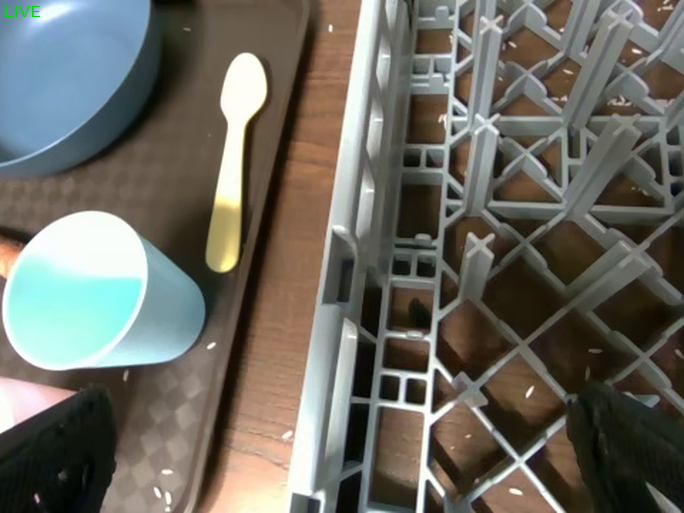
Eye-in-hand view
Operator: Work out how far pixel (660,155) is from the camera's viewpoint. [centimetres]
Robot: 25.1
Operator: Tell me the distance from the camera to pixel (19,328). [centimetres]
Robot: 21.4
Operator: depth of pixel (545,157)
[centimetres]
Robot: 27.1
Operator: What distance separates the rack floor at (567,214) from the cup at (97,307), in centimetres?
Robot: 26.6
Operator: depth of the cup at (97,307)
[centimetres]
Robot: 25.8
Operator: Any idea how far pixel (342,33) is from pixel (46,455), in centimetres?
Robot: 33.1
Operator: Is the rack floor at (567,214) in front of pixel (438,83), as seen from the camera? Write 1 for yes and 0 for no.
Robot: 1
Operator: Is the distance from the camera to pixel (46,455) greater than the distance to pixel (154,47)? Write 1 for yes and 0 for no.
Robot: 0
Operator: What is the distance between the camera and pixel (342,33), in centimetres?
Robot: 33.6
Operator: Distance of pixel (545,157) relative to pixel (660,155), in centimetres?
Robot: 5.8
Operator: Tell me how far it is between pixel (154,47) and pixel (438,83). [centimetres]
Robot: 19.9
